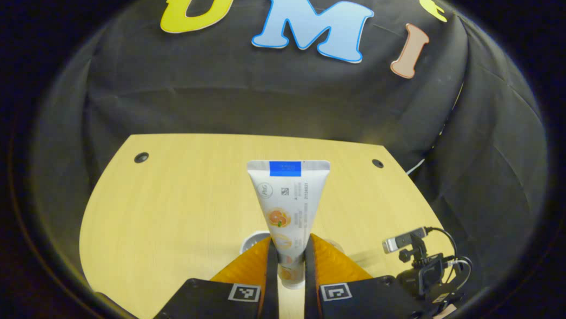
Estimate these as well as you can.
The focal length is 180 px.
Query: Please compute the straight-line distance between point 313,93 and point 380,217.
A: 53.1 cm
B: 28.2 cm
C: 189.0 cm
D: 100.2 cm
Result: A: 53.1 cm
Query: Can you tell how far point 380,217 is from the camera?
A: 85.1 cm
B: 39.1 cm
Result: B: 39.1 cm
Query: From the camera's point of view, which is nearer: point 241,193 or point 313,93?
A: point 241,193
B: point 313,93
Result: A: point 241,193
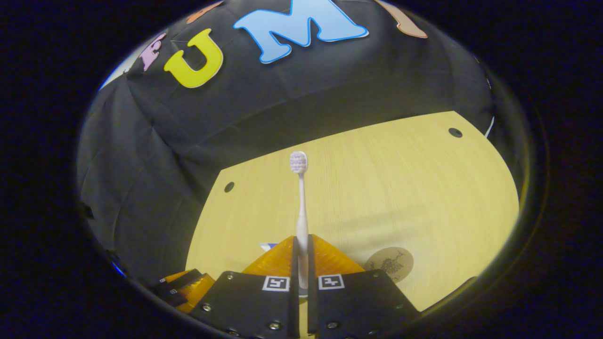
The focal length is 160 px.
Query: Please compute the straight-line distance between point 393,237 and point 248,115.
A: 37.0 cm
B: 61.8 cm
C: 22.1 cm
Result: B: 61.8 cm
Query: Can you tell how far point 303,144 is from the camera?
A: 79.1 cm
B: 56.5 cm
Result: B: 56.5 cm
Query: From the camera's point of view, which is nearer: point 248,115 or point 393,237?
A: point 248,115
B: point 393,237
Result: B: point 393,237
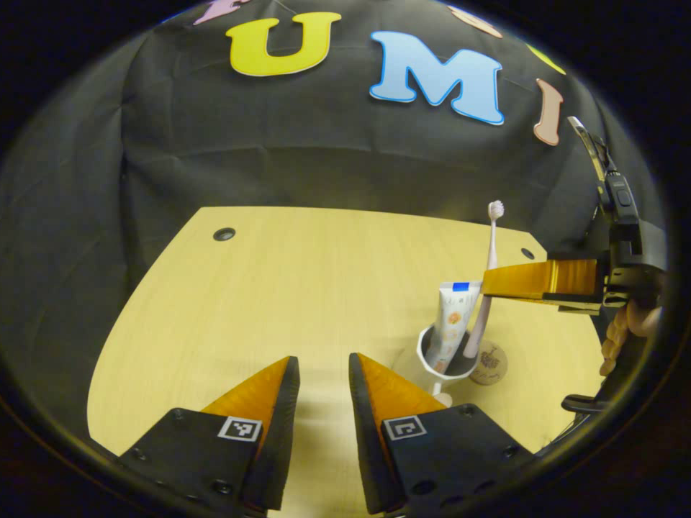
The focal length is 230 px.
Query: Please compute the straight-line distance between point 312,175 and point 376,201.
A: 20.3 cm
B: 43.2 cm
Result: A: 20.3 cm
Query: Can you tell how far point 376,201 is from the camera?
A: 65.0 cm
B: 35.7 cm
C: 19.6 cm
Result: A: 65.0 cm
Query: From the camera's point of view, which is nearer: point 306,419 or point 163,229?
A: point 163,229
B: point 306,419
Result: B: point 306,419
